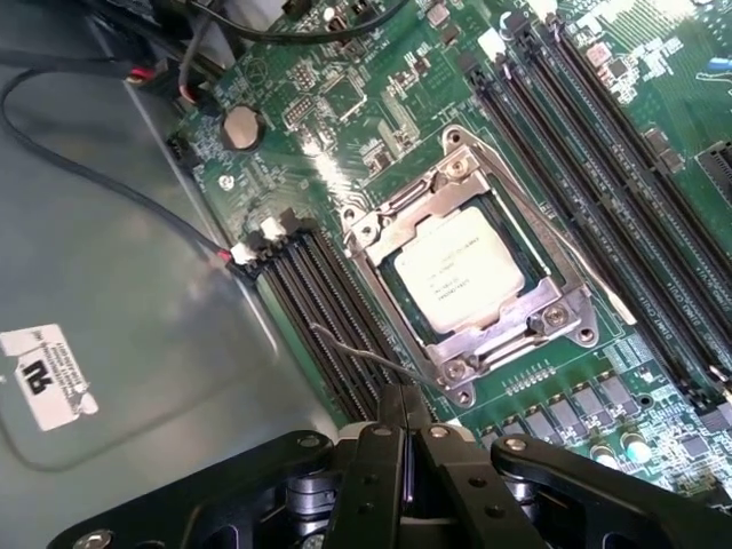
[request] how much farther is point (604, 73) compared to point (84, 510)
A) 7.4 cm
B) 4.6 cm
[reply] B
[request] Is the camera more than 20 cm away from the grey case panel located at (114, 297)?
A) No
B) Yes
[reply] A
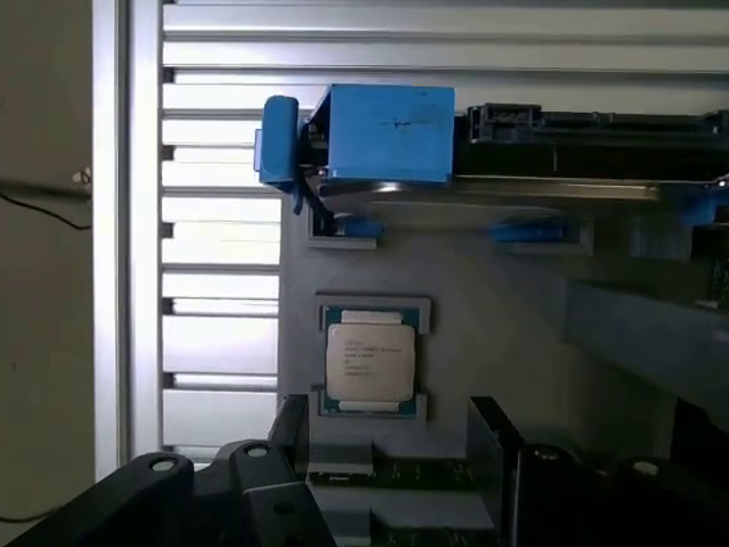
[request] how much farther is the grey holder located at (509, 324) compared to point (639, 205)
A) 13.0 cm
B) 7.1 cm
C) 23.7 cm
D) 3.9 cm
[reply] A
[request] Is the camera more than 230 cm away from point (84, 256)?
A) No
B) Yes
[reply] A
